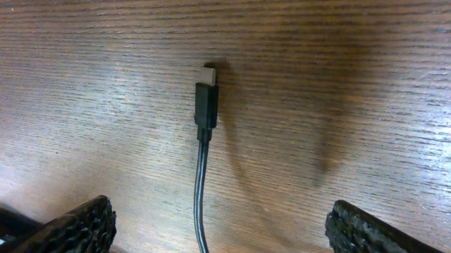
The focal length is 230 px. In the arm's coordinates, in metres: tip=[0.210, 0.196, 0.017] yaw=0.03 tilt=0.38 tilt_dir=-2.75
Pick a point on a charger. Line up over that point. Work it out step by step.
Charger: pixel (199, 190)
Where the gripper would land: (242, 167)
Gap right in the image ~ -0.017 m
Gap up in the image ~ -0.006 m
Image right, in the arm's axes = (cos(yaw), sin(yaw)) = (cos(0.03), sin(0.03)) = (1.000, 0.030)
Image up, in the arm's axes = (-sin(yaw), cos(yaw)) = (-0.030, 1.000)
Move = gap right * image right + gap up * image up = -0.017 * (1.000, 0.030) + (-0.006) * (-0.030, 1.000) = (-0.017, -0.007) m
New position = tip + move = (0.210, 0.196) + (-0.017, -0.007) = (0.193, 0.189) m
Length of the move = sqrt((-0.017)**2 + (-0.007)**2) = 0.018 m
Already lined up (within 0.02 m)? 0.018 < 0.02, so yes
